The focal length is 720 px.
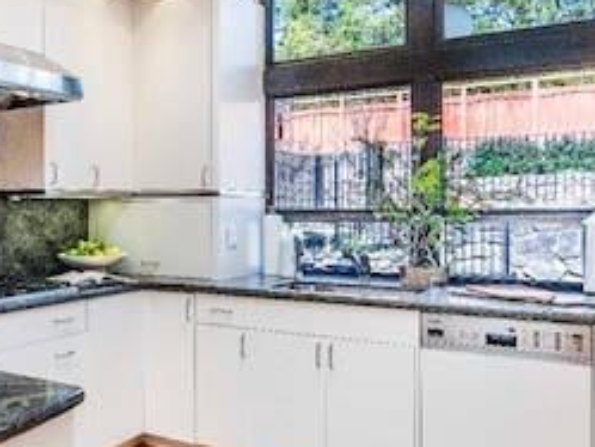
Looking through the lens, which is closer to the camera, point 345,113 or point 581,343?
point 581,343

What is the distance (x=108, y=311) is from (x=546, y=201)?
85.9 inches

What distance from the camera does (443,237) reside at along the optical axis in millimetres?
3976

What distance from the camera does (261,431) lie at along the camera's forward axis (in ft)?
11.5

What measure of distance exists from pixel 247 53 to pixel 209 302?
1470 mm

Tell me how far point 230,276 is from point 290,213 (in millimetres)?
610

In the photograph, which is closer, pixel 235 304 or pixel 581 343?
pixel 581 343

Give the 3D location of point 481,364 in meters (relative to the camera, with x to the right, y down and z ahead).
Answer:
(0.70, 0.57, 3.16)

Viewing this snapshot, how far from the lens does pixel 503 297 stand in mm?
3371

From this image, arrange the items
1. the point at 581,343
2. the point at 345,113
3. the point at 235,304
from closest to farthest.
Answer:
1. the point at 581,343
2. the point at 235,304
3. the point at 345,113

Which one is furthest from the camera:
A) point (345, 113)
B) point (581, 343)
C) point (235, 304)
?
point (345, 113)

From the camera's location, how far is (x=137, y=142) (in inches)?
160

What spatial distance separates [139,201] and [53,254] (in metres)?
0.58

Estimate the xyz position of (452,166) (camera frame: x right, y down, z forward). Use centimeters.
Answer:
(75, -29, 402)

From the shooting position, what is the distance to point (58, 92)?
10.4ft

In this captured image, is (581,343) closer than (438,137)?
Yes

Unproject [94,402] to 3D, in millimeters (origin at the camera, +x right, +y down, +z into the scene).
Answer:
(-966, 857, 3310)

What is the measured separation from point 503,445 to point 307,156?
192 centimetres

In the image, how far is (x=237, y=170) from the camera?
13.3 feet

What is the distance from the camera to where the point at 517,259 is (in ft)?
13.0

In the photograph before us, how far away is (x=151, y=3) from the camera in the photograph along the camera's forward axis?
13.2 ft

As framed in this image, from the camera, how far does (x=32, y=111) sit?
3441 millimetres

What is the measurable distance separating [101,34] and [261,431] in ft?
7.30
